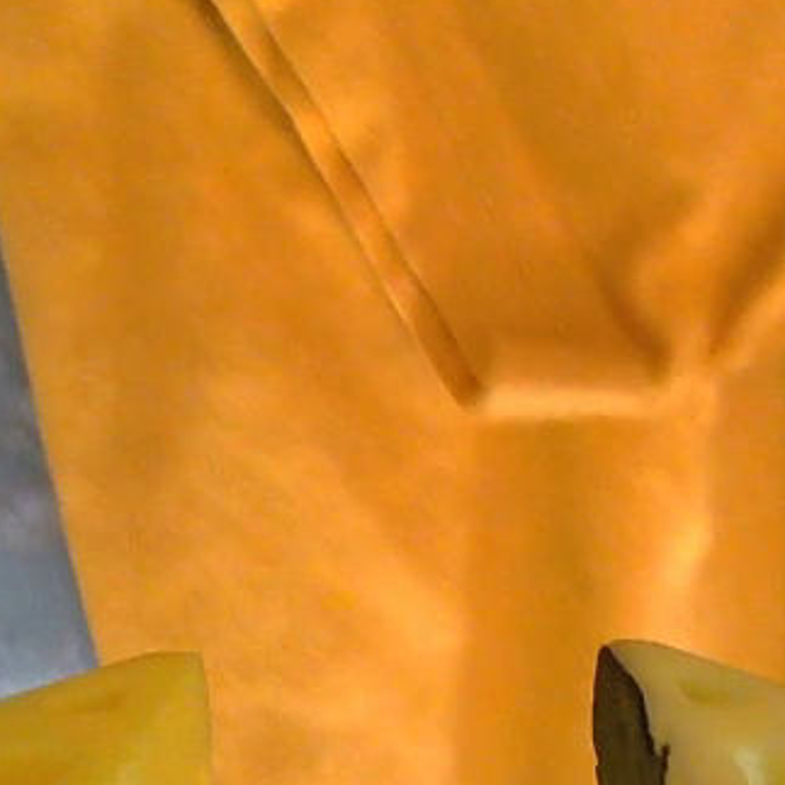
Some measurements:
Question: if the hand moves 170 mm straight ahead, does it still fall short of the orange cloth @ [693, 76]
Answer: No.

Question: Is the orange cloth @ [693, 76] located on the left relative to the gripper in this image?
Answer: No.

